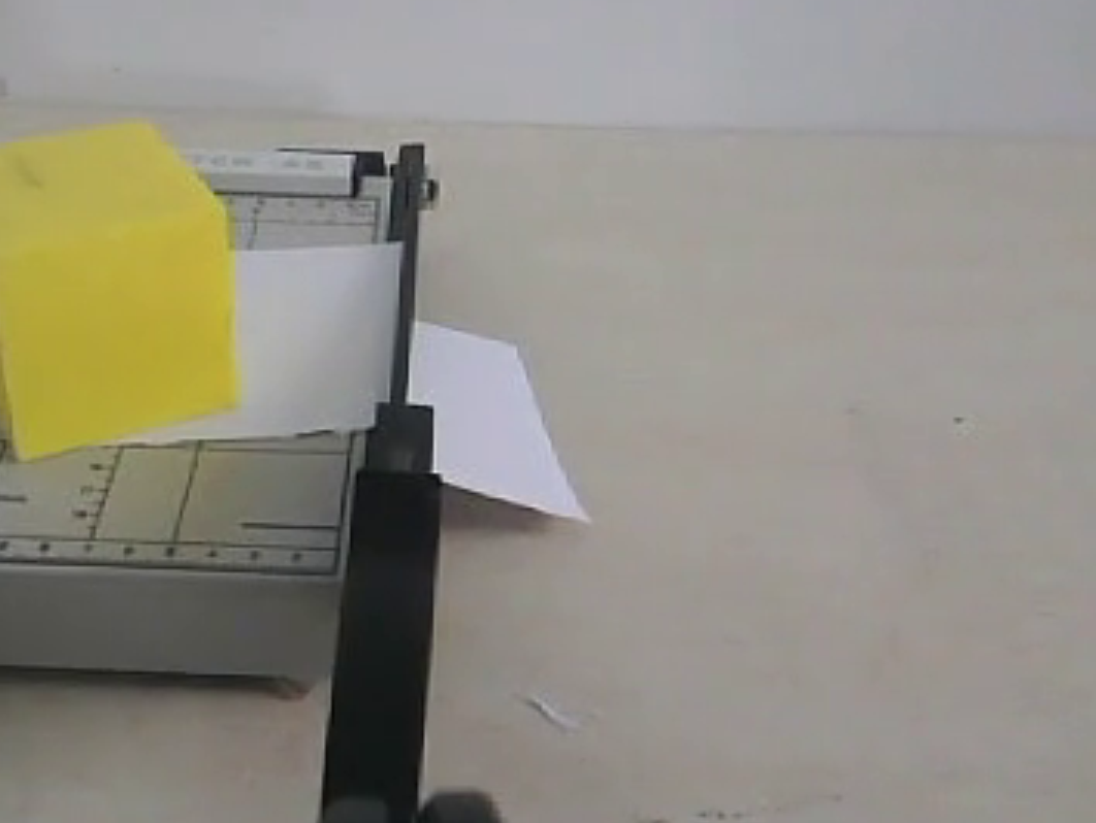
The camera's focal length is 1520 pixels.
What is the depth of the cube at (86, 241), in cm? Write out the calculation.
Real span: about 8.1 cm
Edge pixels: (66, 133), (122, 435)
Span in pixels = sqrt((122 - 66)^2 + (435 - 133)^2) = 307 px
Depth = focal length * real span / span in pixels = 1520 * 8.1 / 307 = 40.1 cm
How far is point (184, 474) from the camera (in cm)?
39.1
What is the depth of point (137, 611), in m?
0.365
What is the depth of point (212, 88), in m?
0.685
